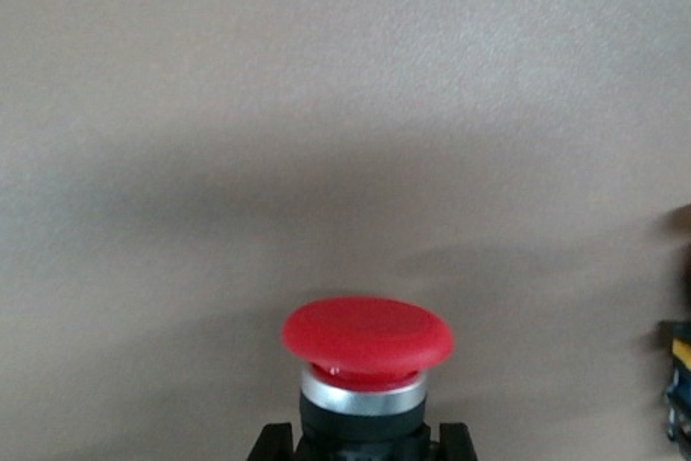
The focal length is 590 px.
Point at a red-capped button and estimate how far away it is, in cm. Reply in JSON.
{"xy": [365, 343], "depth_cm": 12.1}
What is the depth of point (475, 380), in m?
0.18
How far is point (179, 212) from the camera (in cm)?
16.4
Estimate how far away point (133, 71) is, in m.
0.16
